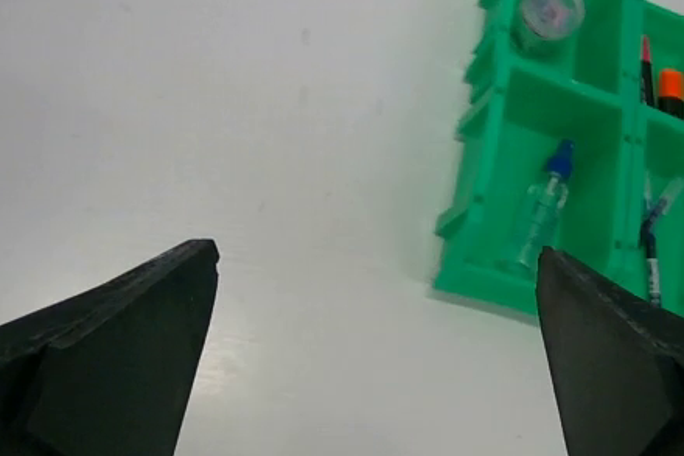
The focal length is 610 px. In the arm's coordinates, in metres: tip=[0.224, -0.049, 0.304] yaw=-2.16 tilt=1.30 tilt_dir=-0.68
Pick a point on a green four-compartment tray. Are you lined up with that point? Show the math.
Green four-compartment tray: pixel (579, 94)
Where the gripper would land if it went straight down: (255, 376)
Offset right in the picture ≈ 0.219 m
Offset up in the picture ≈ 0.211 m
Picture right, in the arm's axes = (cos(yaw), sin(yaw)) = (cos(-2.16), sin(-2.16)) = (-0.556, -0.831)
Picture up, in the arm's axes = (-sin(yaw), cos(yaw)) = (0.831, -0.556)
Move = offset right * picture right + offset up * picture up = 0.219 * (-0.556, -0.831) + 0.211 * (0.831, -0.556) = (0.054, -0.299) m
New position = tip + move = (0.224, -0.049) + (0.054, -0.299) = (0.278, -0.348) m
Length of the move = sqrt(0.054^2 + (-0.299)^2) = 0.304 m
Lined up (within 0.02 m)? 0.304 >= 0.02, so no
